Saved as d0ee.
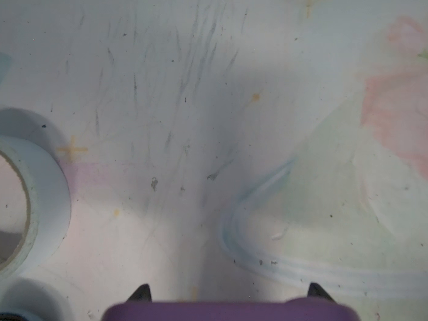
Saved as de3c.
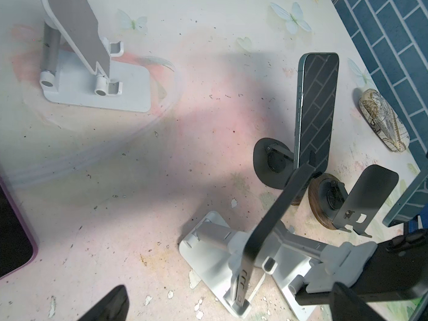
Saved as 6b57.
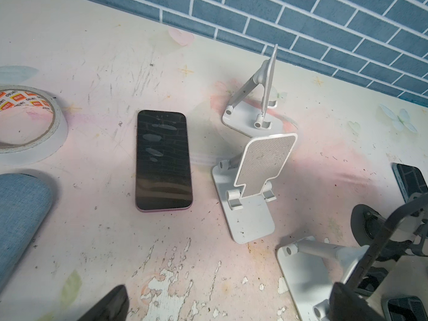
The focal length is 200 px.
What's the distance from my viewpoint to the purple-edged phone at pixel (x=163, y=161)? 29.2 cm.
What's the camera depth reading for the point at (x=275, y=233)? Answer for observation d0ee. 13.7 cm.
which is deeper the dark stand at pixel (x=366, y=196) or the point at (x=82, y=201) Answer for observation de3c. The dark stand at pixel (x=366, y=196).
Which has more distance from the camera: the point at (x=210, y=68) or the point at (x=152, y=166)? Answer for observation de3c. The point at (x=210, y=68).
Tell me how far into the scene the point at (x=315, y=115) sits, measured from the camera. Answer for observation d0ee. 14.1 cm.
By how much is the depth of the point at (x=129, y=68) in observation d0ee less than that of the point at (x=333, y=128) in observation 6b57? 27.7 cm.
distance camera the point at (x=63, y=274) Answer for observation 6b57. 21.3 cm.
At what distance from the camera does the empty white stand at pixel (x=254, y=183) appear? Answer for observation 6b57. 25.9 cm.
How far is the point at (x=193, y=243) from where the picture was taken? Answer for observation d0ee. 14.3 cm.
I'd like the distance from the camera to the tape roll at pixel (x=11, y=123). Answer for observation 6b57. 27.9 cm.
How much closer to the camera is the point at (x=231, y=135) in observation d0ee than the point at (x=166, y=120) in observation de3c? 14.6 cm.
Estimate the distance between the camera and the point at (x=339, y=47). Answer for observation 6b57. 50.7 cm.
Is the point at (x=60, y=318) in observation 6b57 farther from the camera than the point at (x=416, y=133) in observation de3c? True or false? False.
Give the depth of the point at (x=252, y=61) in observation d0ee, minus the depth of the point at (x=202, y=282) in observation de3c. -9.0 cm.
